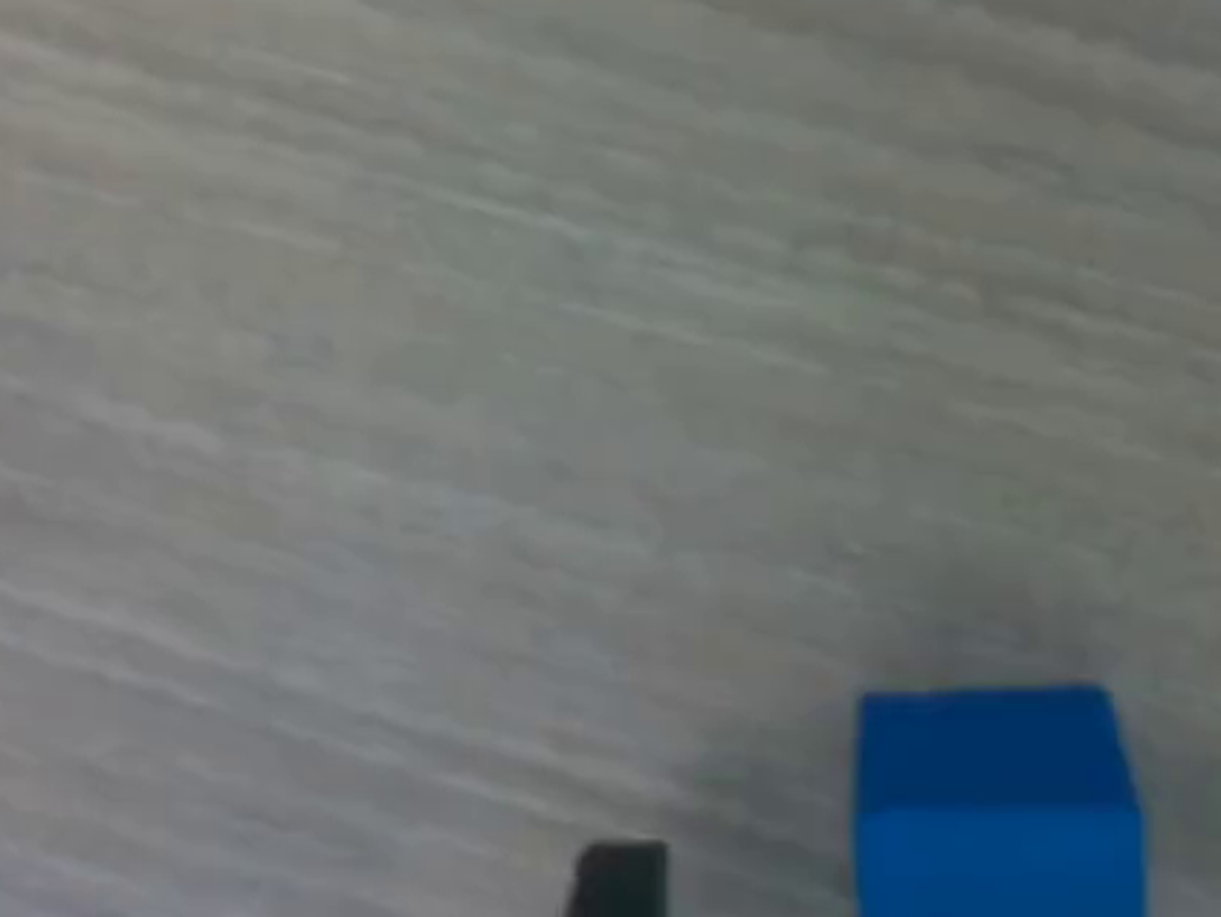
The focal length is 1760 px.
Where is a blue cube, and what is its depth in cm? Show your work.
Location: (999, 822)
Edges: (857, 827), (1141, 827)
Span in the image = 1141 - 857 = 284 px
Real span ≈ 2.5 cm
Depth = focal length · real span / span in the image = 1760 · 2.5 / 284 = 15.5 cm
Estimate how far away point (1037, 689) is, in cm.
17.8
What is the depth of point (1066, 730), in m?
0.169
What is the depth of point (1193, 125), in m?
0.167
